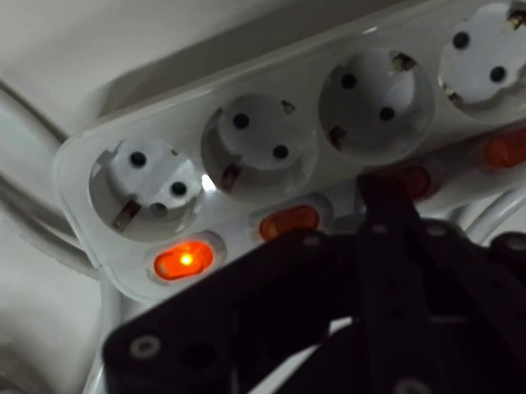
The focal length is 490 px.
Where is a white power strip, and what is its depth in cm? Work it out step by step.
Location: (506, 56)
Endpoints: (375, 15), (440, 209)
Size in pixels = √((440 - 375)² + (209 - 15)²) = 205 px
True size ≈ 7.3 cm
Distance from the camera = focal length × true size / size in pixels = 490 × 7.3 / 205 = 17.4 cm
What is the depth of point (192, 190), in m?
0.19
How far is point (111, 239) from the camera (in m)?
0.18
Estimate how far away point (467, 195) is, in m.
0.18
